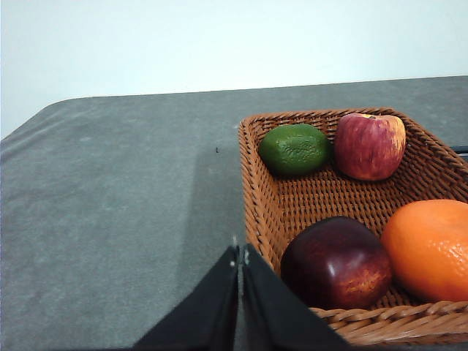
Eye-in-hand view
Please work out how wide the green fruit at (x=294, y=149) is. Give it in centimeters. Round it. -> About 7 cm.
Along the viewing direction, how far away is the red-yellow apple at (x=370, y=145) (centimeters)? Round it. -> It's 33 cm away.
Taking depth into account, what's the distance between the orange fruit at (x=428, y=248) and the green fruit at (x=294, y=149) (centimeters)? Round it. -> My estimate is 17 cm.
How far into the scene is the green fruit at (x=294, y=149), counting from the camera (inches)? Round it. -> Close to 14 in.
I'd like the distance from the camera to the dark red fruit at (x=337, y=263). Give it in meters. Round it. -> Approximately 0.20 m.
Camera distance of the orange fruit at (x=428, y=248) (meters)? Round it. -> It's 0.21 m away.
